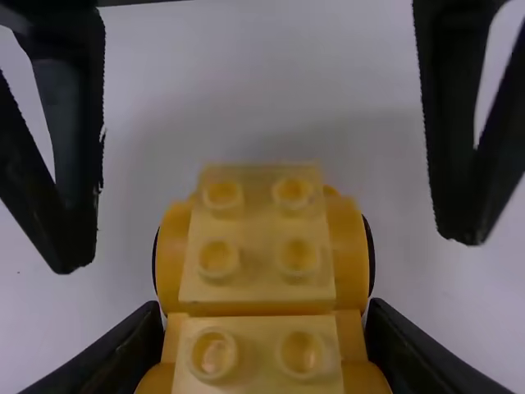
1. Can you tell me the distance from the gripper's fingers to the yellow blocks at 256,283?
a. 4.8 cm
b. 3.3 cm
b
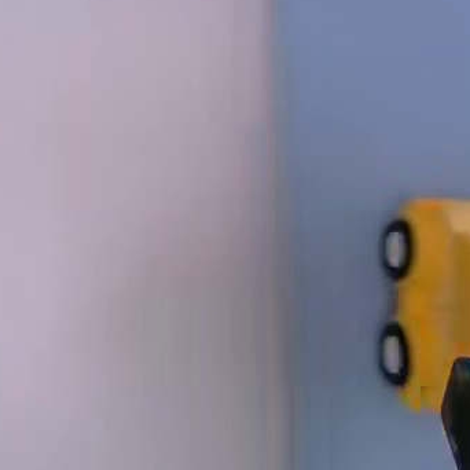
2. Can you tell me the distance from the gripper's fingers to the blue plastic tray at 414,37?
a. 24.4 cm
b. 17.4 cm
a
